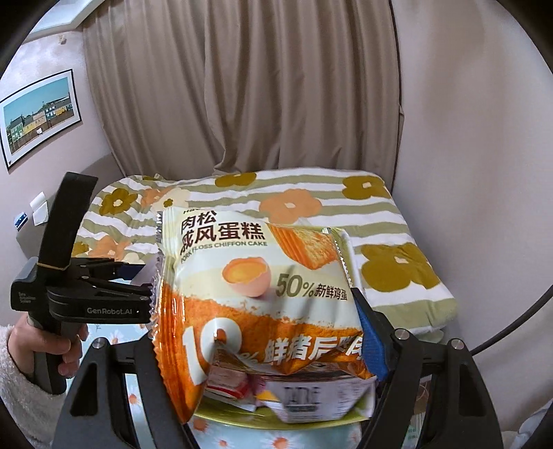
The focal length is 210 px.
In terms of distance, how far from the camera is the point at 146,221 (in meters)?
1.05

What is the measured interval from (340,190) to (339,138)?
1.455 ft

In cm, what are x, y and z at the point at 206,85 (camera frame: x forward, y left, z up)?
(93.6, 40.4, 85.7)

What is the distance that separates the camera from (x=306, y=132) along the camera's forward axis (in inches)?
47.48

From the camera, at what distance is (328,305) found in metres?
0.09

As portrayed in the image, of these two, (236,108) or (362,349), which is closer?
(362,349)

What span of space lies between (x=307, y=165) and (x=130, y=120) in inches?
55.62

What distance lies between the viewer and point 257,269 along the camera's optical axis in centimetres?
8.3

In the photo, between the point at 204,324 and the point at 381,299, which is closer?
the point at 204,324

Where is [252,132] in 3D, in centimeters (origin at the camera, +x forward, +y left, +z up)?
(120.0, 15.6, 63.9)

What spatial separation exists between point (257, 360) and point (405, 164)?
126.7 centimetres

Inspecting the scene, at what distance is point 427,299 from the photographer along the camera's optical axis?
0.43 m

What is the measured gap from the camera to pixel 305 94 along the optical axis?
103.6cm

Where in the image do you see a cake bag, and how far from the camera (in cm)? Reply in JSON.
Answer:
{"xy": [263, 294], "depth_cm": 7.9}

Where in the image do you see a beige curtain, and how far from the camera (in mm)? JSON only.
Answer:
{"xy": [259, 86], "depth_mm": 1004}

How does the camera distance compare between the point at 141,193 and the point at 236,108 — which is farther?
the point at 141,193

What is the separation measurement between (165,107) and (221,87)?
1.574 feet

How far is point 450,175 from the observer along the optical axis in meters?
0.60

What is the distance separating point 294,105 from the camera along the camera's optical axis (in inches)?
42.43
